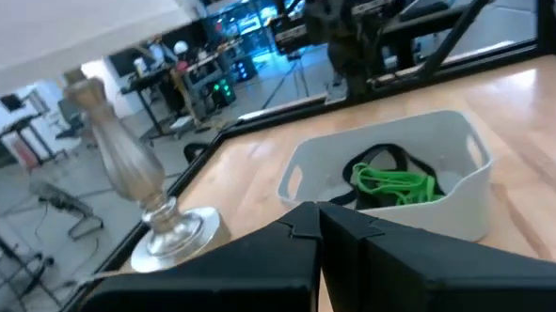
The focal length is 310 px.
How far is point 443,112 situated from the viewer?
13.36 inches

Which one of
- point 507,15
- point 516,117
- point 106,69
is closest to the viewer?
point 516,117

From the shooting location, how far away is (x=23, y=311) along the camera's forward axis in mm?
1979

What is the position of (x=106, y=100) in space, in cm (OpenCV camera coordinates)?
(-18.4, -6.0, 33.0)

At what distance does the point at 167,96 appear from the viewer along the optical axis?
4184 millimetres

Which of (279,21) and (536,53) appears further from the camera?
(536,53)

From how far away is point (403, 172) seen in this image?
342 mm

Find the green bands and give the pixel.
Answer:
(393, 183)

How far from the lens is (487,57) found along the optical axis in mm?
614

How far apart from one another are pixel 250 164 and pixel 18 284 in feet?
8.902

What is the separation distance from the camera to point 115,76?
402.7 cm

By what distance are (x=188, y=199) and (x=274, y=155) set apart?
0.605 ft

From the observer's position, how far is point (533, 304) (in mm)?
41

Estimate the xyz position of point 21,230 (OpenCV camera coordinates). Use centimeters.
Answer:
(-257.9, 75.2, 307.3)

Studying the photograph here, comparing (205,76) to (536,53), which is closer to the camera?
(536,53)

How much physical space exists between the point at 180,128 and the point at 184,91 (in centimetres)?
51.6

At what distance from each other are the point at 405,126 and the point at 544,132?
184 mm

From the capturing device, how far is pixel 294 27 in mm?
478
